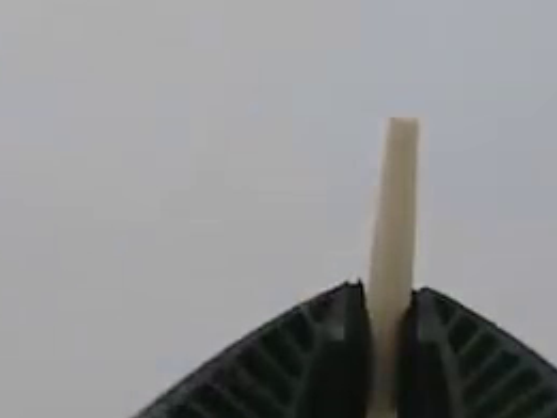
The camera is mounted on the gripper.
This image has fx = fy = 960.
In the comparison between point (387, 329) and point (197, 216), the closer to the camera is point (387, 329).
Relative to the camera, point (11, 280) sits at a depth of 17.1 inches.
From the viewpoint of this photo, point (167, 69) is 16.4 inches away.
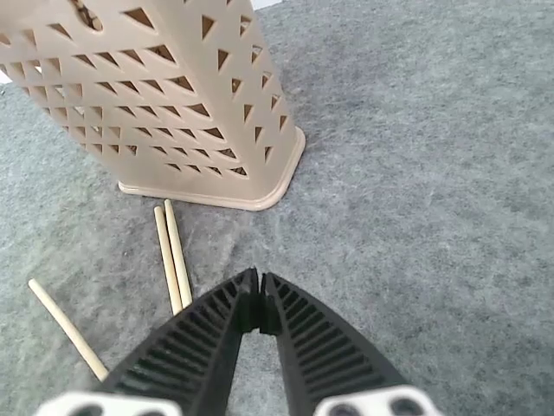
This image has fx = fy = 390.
In the comparison between point (310, 32) and point (431, 80), the closer to the camera is point (431, 80).
Relative to the camera, the basket located at (174, 105) sits at a depth of 7.2 inches.
From the viewpoint of this photo, point (222, 203) is 9.8 inches away.
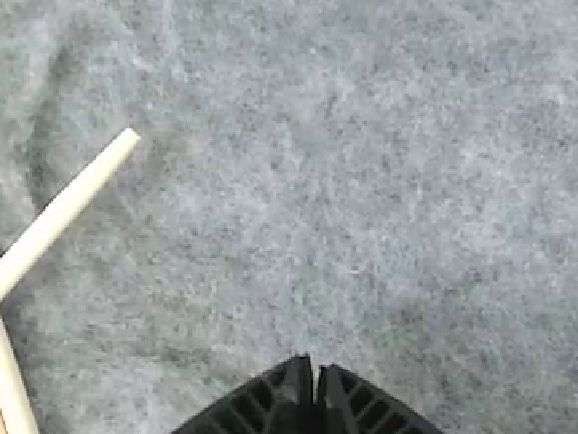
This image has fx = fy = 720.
In the comparison between point (2, 15) and point (497, 364), the closer to the camera is point (497, 364).
Relative to the camera, point (15, 115) sits at a depth of 7.0 inches.
From the viewpoint of this photo, point (120, 13) is 7.1 inches away.
